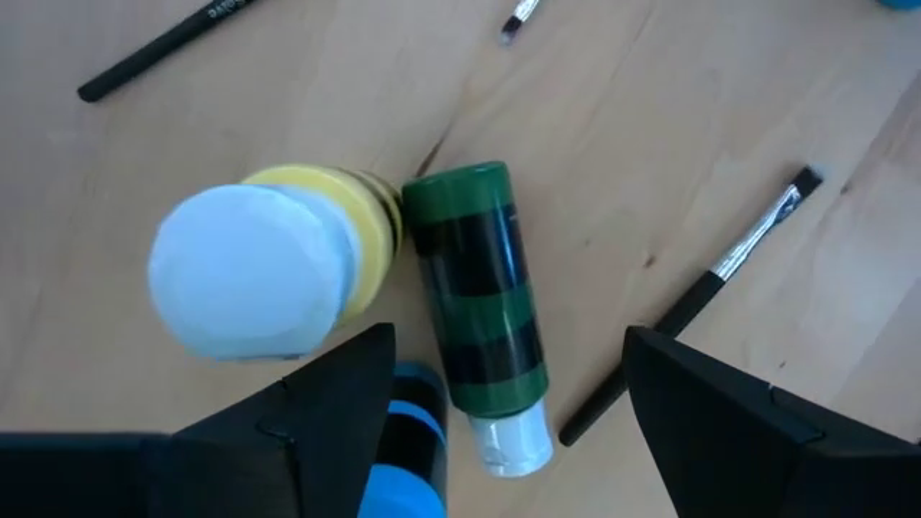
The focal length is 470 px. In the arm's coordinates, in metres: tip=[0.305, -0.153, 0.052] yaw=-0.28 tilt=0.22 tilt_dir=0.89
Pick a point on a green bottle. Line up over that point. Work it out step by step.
Green bottle: pixel (478, 294)
Spot straight below the gripper: (491, 314)
Offset right in the image ≈ -0.004 m
Offset up in the image ≈ 0.006 m
Image right, in the arm's axes = (cos(yaw), sin(yaw)) = (cos(-0.28), sin(-0.28)) = (0.961, -0.276)
Image up, in the arm's axes = (-sin(yaw), cos(yaw)) = (0.276, 0.961)
Move = offset right × image right + offset up × image up = -0.004 × (0.961, -0.276) + 0.006 × (0.276, 0.961) = (-0.002, 0.007) m
Target = tip + move = (0.305, -0.153) + (-0.002, 0.007) = (0.303, -0.146) m
Distance to move = √((-0.002)² + 0.007²) = 0.007 m
Already lined up (within 0.02 m)? 0.007 < 0.02, so yes
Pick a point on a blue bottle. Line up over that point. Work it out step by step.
Blue bottle: pixel (405, 461)
Spot straight below the gripper: (491, 314)
Offset right in the image ≈ -0.025 m
Offset up in the image ≈ -0.029 m
Image right, in the arm's axes = (cos(yaw), sin(yaw)) = (cos(-0.28), sin(-0.28)) = (0.961, -0.276)
Image up, in the arm's axes = (-sin(yaw), cos(yaw)) = (0.276, 0.961)
Move = offset right × image right + offset up × image up = -0.025 × (0.961, -0.276) + (-0.029) × (0.276, 0.961) = (-0.032, -0.021) m
Target = tip + move = (0.305, -0.153) + (-0.032, -0.021) = (0.273, -0.174) m
Distance to move = √((-0.032)² + (-0.021)²) = 0.038 m
Already lined up (within 0.02 m)? 0.038 ≥ 0.02, so no
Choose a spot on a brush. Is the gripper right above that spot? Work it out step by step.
Brush: pixel (691, 304)
Spot straight below the gripper: (491, 314)
Offset right in the image ≈ 0.077 m
Offset up in the image ≈ -0.005 m, ignoring height (the point only appears above the landing spot because of the viewpoint)
Image right, in the arm's axes = (cos(yaw), sin(yaw)) = (cos(-0.28), sin(-0.28)) = (0.961, -0.276)
Image up, in the arm's axes = (-sin(yaw), cos(yaw)) = (0.276, 0.961)
Move = offset right × image right + offset up × image up = 0.077 × (0.961, -0.276) + (-0.005) × (0.276, 0.961) = (0.073, -0.026) m
Target = tip + move = (0.305, -0.153) + (0.073, -0.026) = (0.378, -0.179) m
Distance to move = √(0.073² + (-0.026)²) = 0.077 m
Lined up (within 0.02 m)? 0.077 ≥ 0.02, so no
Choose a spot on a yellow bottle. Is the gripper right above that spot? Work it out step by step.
Yellow bottle: pixel (281, 259)
Spot straight below the gripper: (491, 314)
Offset right in the image ≈ -0.039 m
Offset up in the image ≈ 0.025 m
Image right, in the arm's axes = (cos(yaw), sin(yaw)) = (cos(-0.28), sin(-0.28)) = (0.961, -0.276)
Image up, in the arm's axes = (-sin(yaw), cos(yaw)) = (0.276, 0.961)
Move = offset right × image right + offset up × image up = -0.039 × (0.961, -0.276) + 0.025 × (0.276, 0.961) = (-0.031, 0.035) m
Target = tip + move = (0.305, -0.153) + (-0.031, 0.035) = (0.274, -0.118) m
Distance to move = √((-0.031)² + 0.035²) = 0.047 m
Lined up (within 0.02 m)? 0.047 ≥ 0.02, so no
